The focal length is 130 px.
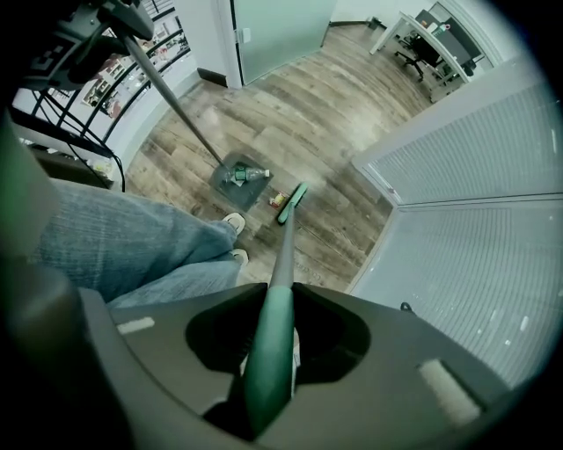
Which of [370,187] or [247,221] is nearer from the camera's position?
[247,221]

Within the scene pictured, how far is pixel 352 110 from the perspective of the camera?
2.580ft

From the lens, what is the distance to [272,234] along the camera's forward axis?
0.734 meters

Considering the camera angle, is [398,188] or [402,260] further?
[398,188]

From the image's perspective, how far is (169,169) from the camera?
65.7cm

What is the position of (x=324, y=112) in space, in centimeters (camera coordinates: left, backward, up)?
(-29.3, -76.0, 75.1)

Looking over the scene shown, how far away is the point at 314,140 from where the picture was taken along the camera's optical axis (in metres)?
0.754

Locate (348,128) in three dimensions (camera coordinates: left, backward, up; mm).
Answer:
(-472, -782, 644)

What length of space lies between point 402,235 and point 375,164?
0.473 m

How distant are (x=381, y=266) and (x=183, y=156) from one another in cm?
140.7

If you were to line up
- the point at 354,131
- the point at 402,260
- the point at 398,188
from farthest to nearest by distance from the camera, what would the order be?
the point at 354,131 > the point at 398,188 > the point at 402,260

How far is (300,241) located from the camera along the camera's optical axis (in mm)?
752

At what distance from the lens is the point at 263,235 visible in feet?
2.391

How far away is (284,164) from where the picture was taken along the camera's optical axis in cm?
73.6

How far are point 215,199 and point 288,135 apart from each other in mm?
573

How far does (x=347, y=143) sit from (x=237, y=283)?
3.717 feet

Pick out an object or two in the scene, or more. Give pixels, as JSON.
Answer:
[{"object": "broom", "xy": [286, 238]}]

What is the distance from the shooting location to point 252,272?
0.725 m
